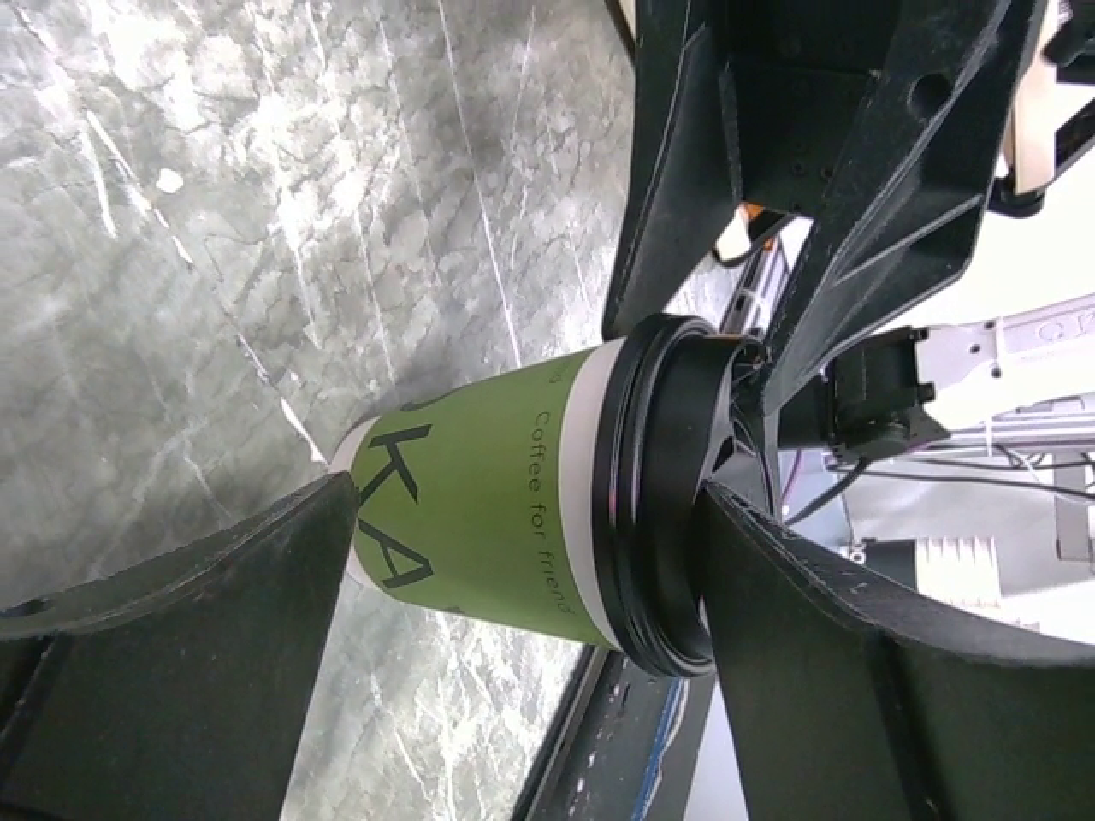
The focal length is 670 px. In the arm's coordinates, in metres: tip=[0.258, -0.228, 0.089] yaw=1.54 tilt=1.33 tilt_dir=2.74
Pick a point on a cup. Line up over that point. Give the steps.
Cup: pixel (514, 531)
Spot straight below the gripper: (518, 494)
Gap right in the image ≈ 0.006 m
Gap up in the image ≈ -0.008 m
Image right, in the arm's axes = (cos(yaw), sin(yaw)) = (cos(1.54), sin(1.54)) = (0.031, 1.000)
Image up, in the arm's axes = (-sin(yaw), cos(yaw)) = (-1.000, 0.031)
Move = gap right × image right + gap up × image up = 0.006 × (0.031, 1.000) + (-0.008) × (-1.000, 0.031) = (0.008, 0.006) m
Goal = tip + move = (0.258, -0.228) + (0.008, 0.006) = (0.266, -0.222) m
Length of the move = √(0.008² + 0.006²) = 0.010 m
Lined up before moving (within 0.02 m)? 0.010 < 0.02, so yes
